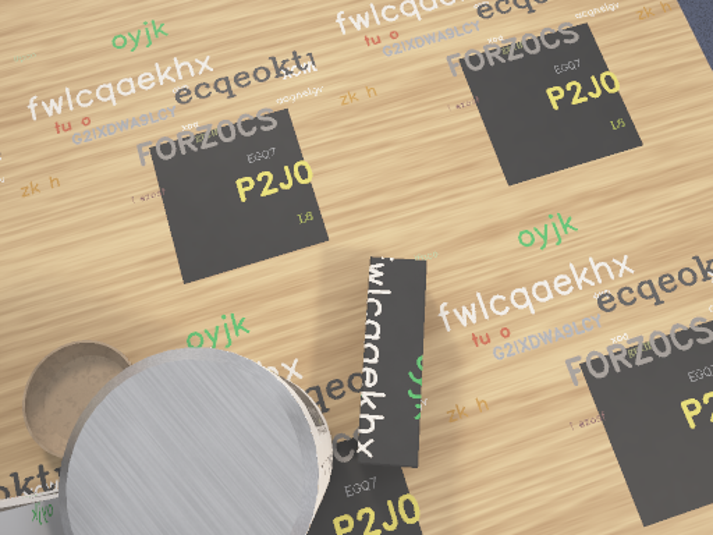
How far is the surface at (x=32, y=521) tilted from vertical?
Around 0 degrees.
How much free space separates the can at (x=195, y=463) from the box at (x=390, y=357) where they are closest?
Around 0.011 m.
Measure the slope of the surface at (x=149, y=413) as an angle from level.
Around 0 degrees.
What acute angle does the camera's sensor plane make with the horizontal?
Around 14 degrees.
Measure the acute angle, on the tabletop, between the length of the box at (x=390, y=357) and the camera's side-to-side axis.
Around 86 degrees.
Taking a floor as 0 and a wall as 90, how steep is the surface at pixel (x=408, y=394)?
Around 0 degrees.
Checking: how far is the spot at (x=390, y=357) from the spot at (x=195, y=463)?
Around 0.107 m.
